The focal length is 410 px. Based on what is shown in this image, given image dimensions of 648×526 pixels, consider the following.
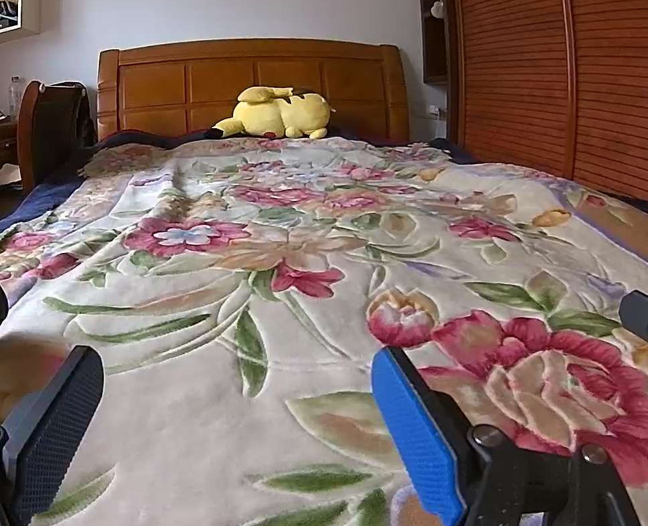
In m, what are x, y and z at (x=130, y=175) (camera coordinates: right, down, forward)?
(-0.583, -0.270, 1.147)

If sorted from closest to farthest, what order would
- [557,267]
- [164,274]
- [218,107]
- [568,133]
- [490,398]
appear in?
[490,398], [164,274], [557,267], [568,133], [218,107]

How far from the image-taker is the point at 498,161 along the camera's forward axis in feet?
4.728

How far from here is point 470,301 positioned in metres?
0.490

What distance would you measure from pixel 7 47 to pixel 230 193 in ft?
5.171

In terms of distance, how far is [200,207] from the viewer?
82.9cm

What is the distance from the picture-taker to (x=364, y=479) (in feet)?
0.793

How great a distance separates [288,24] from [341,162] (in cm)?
84.7

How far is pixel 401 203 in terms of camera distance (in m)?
0.929

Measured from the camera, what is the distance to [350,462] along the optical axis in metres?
0.255

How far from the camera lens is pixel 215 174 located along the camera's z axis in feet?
3.952

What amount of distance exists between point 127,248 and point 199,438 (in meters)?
0.408

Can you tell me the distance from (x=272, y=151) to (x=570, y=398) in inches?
51.36

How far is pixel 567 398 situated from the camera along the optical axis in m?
0.314

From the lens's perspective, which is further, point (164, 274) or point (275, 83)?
point (275, 83)

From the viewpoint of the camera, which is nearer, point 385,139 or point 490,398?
point 490,398

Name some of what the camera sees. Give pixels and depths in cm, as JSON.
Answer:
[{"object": "floral blanket", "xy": [220, 280], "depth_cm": 50.3}]

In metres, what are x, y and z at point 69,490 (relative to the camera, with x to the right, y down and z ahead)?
(-0.150, 0.148, 0.195)
